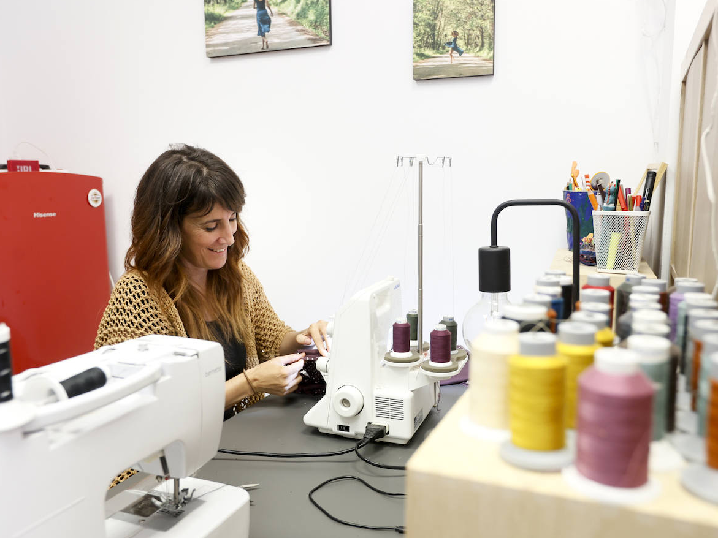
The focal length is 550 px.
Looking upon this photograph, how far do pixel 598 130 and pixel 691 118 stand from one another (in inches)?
25.5

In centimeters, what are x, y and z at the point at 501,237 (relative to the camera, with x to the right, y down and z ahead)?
(53, -12, 199)

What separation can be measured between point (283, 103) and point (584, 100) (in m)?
1.18

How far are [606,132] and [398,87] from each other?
0.77m

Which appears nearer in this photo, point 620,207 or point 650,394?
point 650,394

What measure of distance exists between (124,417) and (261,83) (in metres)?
1.85

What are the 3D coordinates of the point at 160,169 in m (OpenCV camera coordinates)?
(-0.54, -0.27, 1.52)

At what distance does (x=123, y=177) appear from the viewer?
2.65 meters

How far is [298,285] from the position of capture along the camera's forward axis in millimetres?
2362

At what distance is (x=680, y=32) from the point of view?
156cm

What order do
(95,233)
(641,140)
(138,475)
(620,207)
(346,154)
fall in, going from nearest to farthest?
(138,475) < (620,207) < (641,140) < (346,154) < (95,233)

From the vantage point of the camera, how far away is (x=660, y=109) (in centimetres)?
172

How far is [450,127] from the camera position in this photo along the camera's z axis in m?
2.02

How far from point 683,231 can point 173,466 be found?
3.88ft

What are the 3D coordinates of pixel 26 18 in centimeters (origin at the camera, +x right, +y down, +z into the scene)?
(-165, -124, 275)

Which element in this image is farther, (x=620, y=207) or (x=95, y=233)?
(x=95, y=233)

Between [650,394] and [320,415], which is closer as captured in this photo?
[650,394]

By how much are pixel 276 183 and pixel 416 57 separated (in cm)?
78

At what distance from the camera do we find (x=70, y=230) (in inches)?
98.8

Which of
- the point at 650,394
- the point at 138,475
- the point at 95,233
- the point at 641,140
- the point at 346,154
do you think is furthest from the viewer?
the point at 95,233

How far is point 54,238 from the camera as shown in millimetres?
2470

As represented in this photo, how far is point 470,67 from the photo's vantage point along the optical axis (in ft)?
6.37

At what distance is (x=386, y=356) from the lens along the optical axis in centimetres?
121
